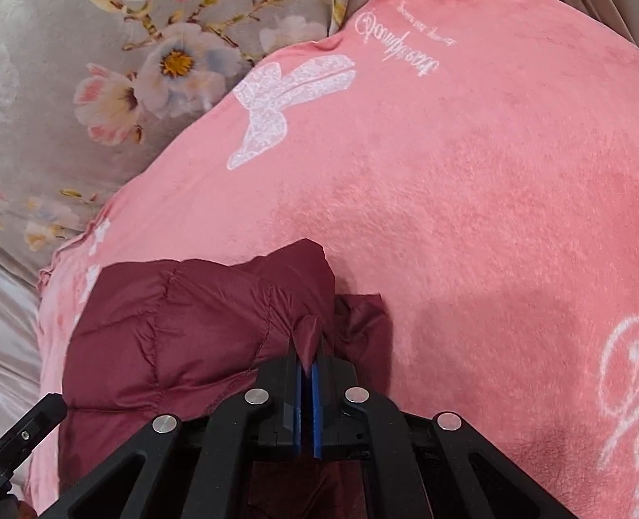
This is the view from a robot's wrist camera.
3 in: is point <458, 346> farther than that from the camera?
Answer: yes
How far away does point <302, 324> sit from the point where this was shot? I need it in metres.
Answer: approximately 0.121 m
